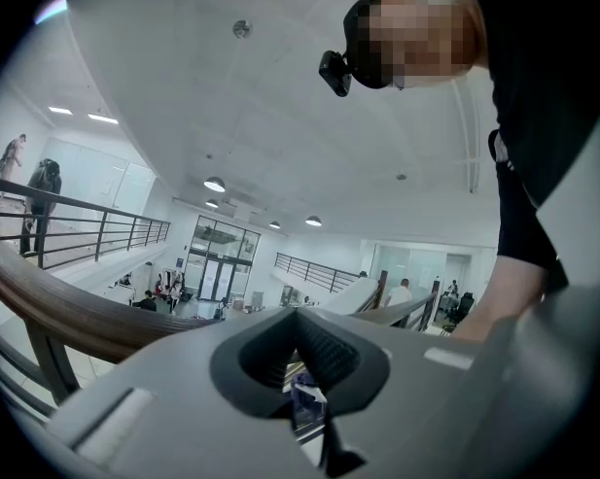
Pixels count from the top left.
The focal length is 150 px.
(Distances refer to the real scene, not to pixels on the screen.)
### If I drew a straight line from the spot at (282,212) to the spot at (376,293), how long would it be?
499.8 cm.

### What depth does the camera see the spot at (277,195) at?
524.4 cm.

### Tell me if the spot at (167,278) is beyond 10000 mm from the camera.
No.

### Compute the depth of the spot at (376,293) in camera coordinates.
321.3 cm.

